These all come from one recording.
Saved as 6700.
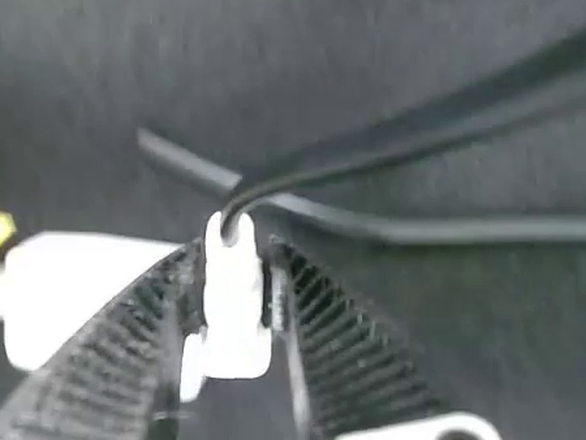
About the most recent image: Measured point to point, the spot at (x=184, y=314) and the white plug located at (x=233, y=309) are 14 millimetres apart.
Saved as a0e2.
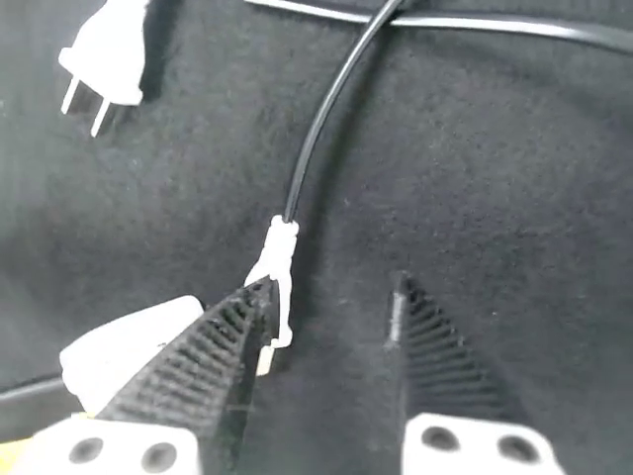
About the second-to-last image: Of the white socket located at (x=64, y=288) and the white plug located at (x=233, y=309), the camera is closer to the white plug.
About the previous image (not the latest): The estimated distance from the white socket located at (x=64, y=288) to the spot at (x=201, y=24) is 75 millimetres.
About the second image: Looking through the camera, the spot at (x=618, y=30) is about 120 millimetres away.
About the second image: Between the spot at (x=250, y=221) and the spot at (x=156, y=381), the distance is 70 millimetres.
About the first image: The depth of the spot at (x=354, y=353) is 98 millimetres.
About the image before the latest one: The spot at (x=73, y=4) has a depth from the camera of 139 millimetres.
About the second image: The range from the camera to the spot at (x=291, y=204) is 140 millimetres.
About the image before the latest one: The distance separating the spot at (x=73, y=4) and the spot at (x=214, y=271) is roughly 75 millimetres.
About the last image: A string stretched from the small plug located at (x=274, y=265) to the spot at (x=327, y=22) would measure 73 millimetres.
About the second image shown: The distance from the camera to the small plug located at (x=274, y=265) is 134 millimetres.
